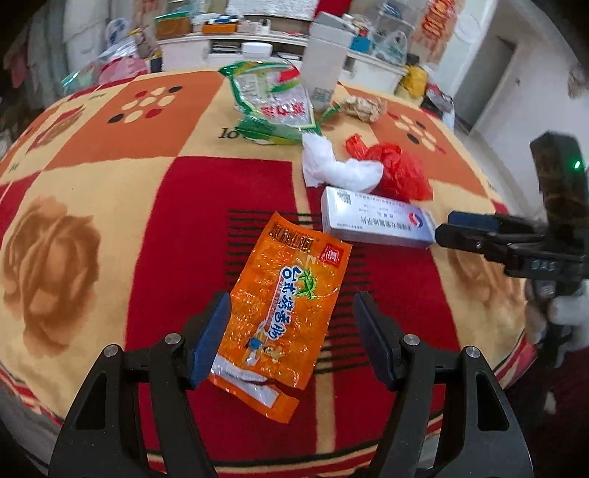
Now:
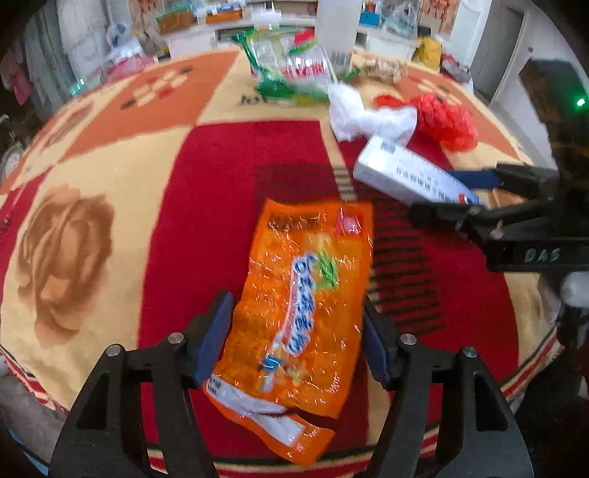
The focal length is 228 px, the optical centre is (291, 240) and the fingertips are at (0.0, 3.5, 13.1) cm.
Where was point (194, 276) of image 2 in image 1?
[173, 305]
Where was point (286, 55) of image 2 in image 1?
[269, 91]
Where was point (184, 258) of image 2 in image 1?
[165, 288]
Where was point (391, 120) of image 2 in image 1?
[356, 175]
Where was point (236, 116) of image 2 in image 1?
[216, 150]
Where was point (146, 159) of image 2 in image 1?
[131, 185]
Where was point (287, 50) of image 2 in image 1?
[271, 86]
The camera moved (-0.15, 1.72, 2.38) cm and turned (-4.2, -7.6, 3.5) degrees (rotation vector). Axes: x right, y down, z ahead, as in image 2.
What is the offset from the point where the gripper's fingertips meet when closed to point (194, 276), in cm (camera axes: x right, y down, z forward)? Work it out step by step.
In image 1: (173, 305)
Lens distortion: too large to triangulate
Depth ≈ 12.4 cm
Right of the camera ≈ -5.7 cm
Down from the camera ≈ 2.1 cm
Offset = (right, down, depth) - fingertips = (-5.7, 2.1, 12.4) - (0.0, 3.5, 13.1) = (-5.7, -1.4, -0.7) cm
Would the fingertips close on that exact spot? no
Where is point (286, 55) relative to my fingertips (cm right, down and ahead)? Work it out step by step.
In image 1: (269, 91)
Lens distortion: too large to triangulate
Depth ≈ 19.9 cm
Right of the camera ≈ -0.6 cm
Down from the camera ≈ -21.6 cm
Offset = (right, down, depth) - fingertips = (-0.6, -21.6, 19.9) - (0.0, 3.5, 13.1) = (-0.6, -25.1, 6.8) cm
Would the fingertips close on that exact spot? no
